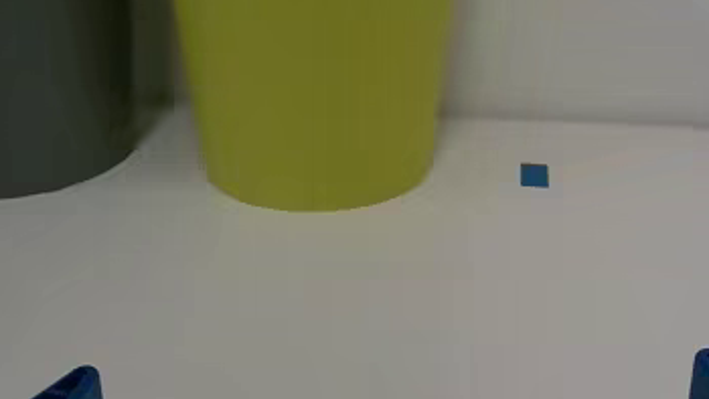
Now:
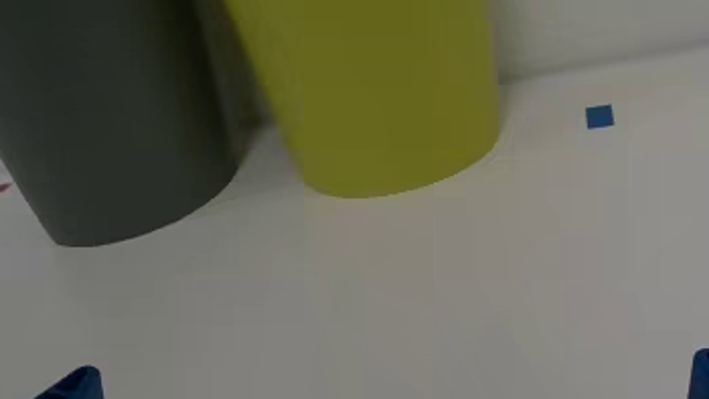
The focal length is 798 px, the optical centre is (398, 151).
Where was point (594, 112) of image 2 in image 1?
[529, 169]
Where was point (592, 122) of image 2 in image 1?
[526, 179]
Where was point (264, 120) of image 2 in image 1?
[174, 99]
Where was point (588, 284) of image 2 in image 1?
[508, 358]
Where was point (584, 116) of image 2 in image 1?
[518, 171]
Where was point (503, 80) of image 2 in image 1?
[438, 113]
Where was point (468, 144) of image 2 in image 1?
[397, 175]
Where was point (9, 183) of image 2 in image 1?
out of view
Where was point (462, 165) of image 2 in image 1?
[386, 195]
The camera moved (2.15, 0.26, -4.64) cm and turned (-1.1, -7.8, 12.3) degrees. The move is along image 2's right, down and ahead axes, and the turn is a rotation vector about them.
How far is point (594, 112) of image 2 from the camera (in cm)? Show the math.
Same point in image 1: (529, 169)
Lens distortion: small
Corrected for the turn = (529, 169) rotated by (1.1, 7.8, -12.3) degrees = (642, 113)
Parallax in x = 642 - 594 = 48 px
Pixels from centre = 642 - 398 = 244 px
Depth = (focal length * move right - pixels from centre * move ahead) / parallax = (798 * 2.15 - 244 * (-4.64)) / 48 = (1715.7 - (-1132.16)) / 48 = 2847.86 / 48 = 59.3 cm
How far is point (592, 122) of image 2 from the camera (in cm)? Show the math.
Same point in image 1: (526, 179)
Lens distortion: small
Corrected for the turn = (526, 179) rotated by (1.1, 7.8, -12.3) degrees = (641, 124)
Parallax in x = 641 - 592 = 49 px
Pixels from centre = 641 - 398 = 243 px
Depth = (focal length * move right - pixels from centre * move ahead) / parallax = (798 * 2.15 - 243 * (-4.64)) / 49 = (1715.7 - (-1127.52)) / 49 = 2843.22 / 49 = 58.0 cm
